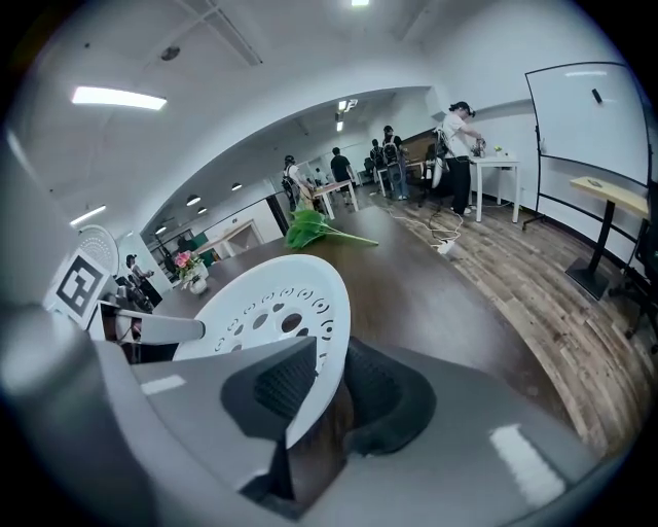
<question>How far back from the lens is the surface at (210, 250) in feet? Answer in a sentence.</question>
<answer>Looking through the camera, the surface at (210, 250) is about 9.3 ft away.</answer>
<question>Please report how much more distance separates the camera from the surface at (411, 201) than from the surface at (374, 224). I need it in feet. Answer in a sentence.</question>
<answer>Taking the surface at (374, 224) as the reference, the surface at (411, 201) is farther away by 7.9 ft.</answer>
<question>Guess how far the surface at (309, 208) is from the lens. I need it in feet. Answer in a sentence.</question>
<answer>From where the picture was taken, the surface at (309, 208) is about 8.9 ft away.</answer>
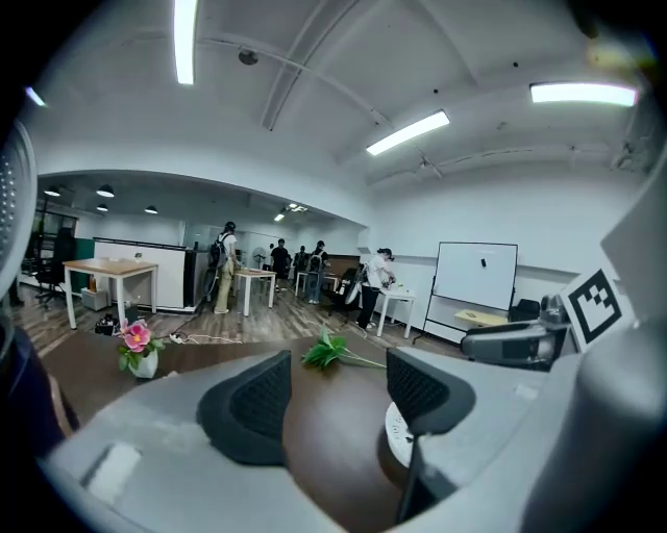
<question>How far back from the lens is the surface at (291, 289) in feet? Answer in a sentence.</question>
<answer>Looking through the camera, the surface at (291, 289) is about 16.2 ft away.</answer>
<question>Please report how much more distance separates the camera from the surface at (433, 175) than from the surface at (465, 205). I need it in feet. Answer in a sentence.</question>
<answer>Taking the surface at (465, 205) as the reference, the surface at (433, 175) is farther away by 1.3 ft.</answer>
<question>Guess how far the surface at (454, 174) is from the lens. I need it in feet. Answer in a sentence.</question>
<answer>From where the picture was taken, the surface at (454, 174) is about 7.1 ft away.</answer>
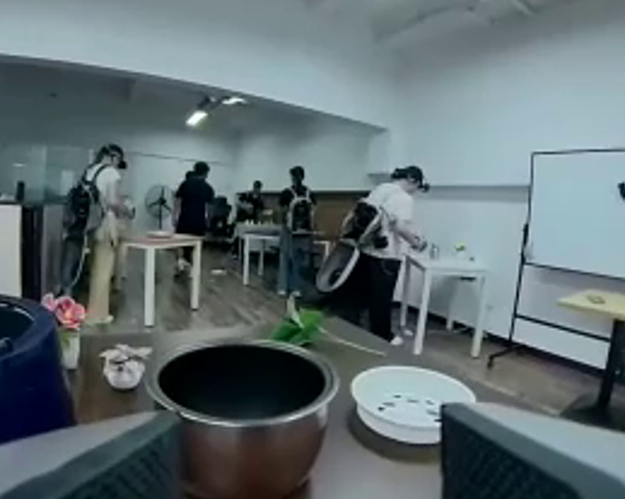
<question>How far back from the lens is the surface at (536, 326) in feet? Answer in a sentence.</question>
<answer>Looking through the camera, the surface at (536, 326) is about 8.8 ft away.</answer>
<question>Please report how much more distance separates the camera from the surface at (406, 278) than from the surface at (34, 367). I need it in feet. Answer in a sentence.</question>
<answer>Taking the surface at (34, 367) as the reference, the surface at (406, 278) is farther away by 10.5 ft.</answer>
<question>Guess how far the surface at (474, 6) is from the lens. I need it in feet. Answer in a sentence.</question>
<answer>From where the picture was taken, the surface at (474, 6) is about 8.1 ft away.</answer>
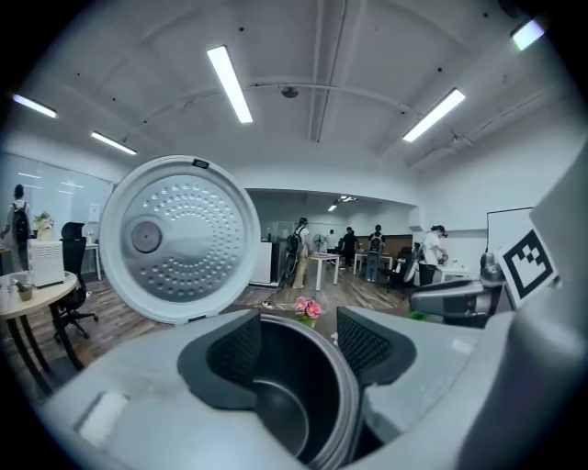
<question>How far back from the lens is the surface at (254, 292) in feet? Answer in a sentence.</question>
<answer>Looking through the camera, the surface at (254, 292) is about 8.0 ft away.</answer>
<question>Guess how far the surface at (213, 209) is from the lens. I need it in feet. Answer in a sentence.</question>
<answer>From where the picture was taken, the surface at (213, 209) is about 0.7 ft away.</answer>
